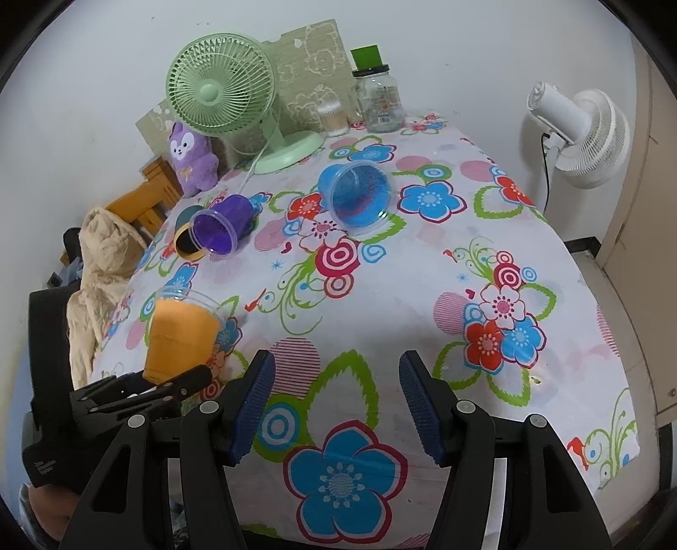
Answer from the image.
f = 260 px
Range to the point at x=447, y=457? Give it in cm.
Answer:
I'd say 6.1cm.
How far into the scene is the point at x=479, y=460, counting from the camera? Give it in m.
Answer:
Approximately 0.050m.
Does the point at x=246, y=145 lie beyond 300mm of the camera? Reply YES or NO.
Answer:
YES
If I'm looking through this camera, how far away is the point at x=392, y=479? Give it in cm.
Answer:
Approximately 13.3cm.
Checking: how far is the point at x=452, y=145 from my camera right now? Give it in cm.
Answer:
35.2cm, roughly.
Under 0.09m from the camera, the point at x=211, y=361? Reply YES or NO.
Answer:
NO
